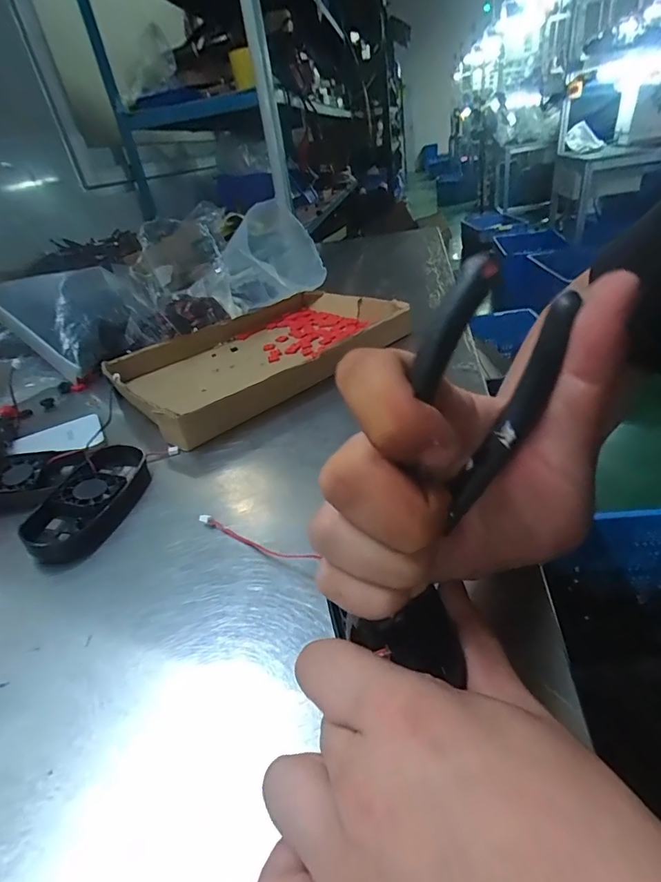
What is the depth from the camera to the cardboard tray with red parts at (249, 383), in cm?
53.4
